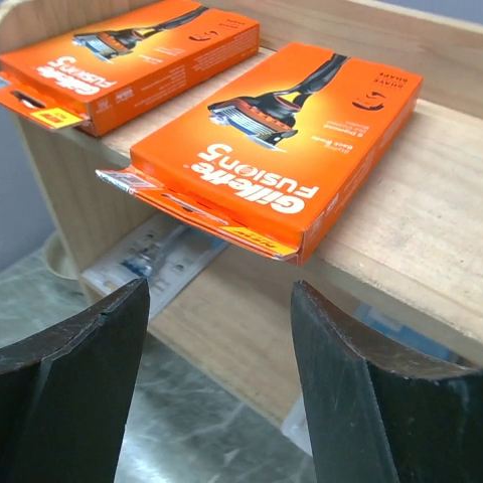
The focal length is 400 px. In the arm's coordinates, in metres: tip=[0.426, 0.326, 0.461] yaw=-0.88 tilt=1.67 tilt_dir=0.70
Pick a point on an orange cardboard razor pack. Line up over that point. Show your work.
Orange cardboard razor pack: pixel (97, 75)
Where the gripper would land: (216, 288)
Offset right in the image ~ -0.085 m
Offset up in the image ~ 0.165 m
Image right, in the arm's axes = (cos(yaw), sin(yaw)) = (cos(-0.88), sin(-0.88)) = (0.637, -0.771)
Image up, in the arm's axes = (-sin(yaw), cos(yaw)) = (0.771, 0.637)
Move = offset right * image right + offset up * image up = -0.085 * (0.637, -0.771) + 0.165 * (0.771, 0.637) = (0.073, 0.171) m
Goal = tip + move = (0.426, 0.326) + (0.073, 0.171) = (0.499, 0.497) m
Length of the move = sqrt(0.073**2 + 0.171**2) = 0.186 m
Already lined up (within 0.02 m)? 0.186 >= 0.02, so no
